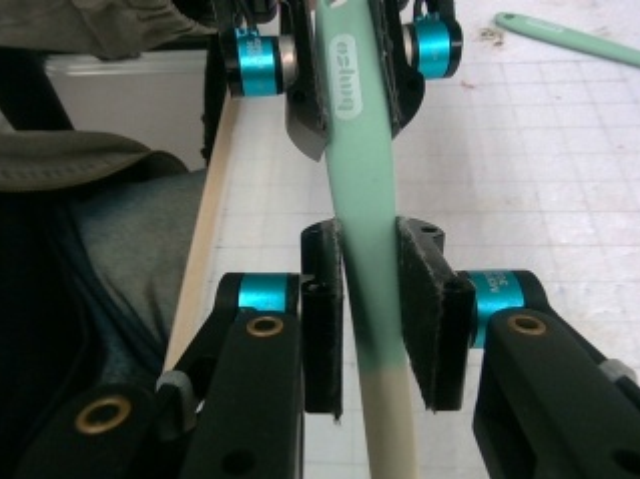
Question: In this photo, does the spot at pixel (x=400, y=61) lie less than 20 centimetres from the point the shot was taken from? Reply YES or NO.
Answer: YES

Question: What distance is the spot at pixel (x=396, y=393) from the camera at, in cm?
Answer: 10.5 centimetres

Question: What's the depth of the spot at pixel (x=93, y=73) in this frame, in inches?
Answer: 55.3 inches

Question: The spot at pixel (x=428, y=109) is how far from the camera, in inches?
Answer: 10.5 inches

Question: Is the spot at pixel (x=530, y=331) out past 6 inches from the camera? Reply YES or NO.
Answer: NO

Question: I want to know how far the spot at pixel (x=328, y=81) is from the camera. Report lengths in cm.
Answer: 10.0 centimetres

